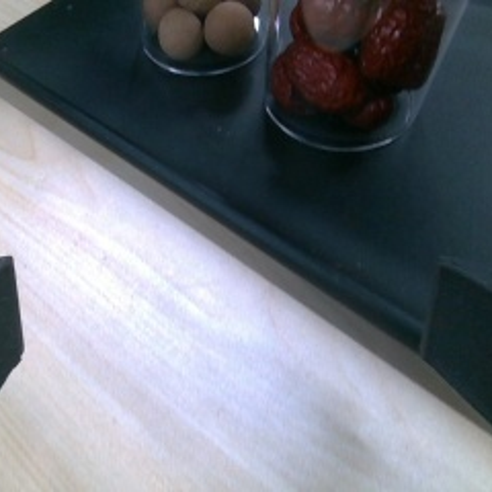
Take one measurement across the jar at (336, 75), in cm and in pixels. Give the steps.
Physical span ~ 6.0 cm
Endpoints: (267, 75), (431, 75)
Span in pixels = 431 - 267 = 164 px
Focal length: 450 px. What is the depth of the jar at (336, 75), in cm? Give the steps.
Depth = focal length * physical span / span in pixels = 450 * 6.0 / 164 = 16.5 cm
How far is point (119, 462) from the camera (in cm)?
13.2
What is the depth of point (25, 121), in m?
0.219
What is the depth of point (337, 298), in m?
0.146
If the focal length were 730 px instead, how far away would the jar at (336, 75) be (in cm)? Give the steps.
Depth = focal length * physical span / span in pixels = 730 * 6.0 / 164 = 26.7 cm
